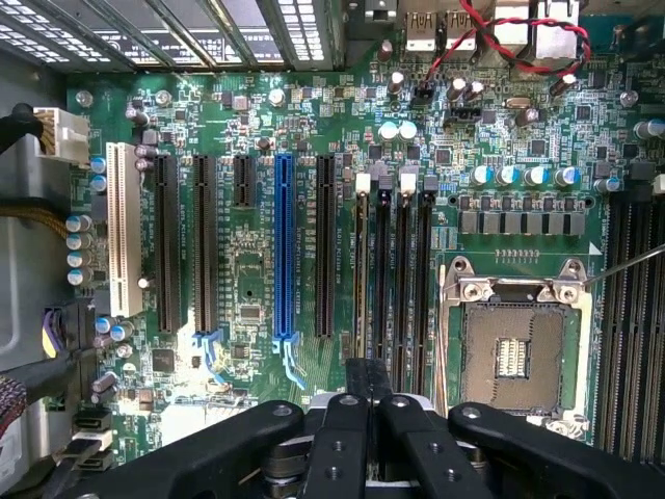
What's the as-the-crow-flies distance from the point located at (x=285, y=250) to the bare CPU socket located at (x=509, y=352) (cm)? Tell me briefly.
Somewhere around 12.3 centimetres.
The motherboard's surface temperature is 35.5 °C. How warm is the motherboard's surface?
35.5 °C
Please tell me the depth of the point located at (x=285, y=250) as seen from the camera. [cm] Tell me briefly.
Close to 20.2 centimetres.
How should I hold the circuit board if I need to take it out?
Ground yourself against static first, then hold it by its edges without touching the contacts or components.
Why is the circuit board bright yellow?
It isn't yellow; it's green.
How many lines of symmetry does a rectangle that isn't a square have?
It has two lines of symmetry, each passing through the midpoints of opposite sides.
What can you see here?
A motherboard, expansion slots, memory slots, a CPU socket, cables and a black gripper.
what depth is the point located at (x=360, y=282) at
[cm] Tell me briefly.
It's 20.5 centimetres away.
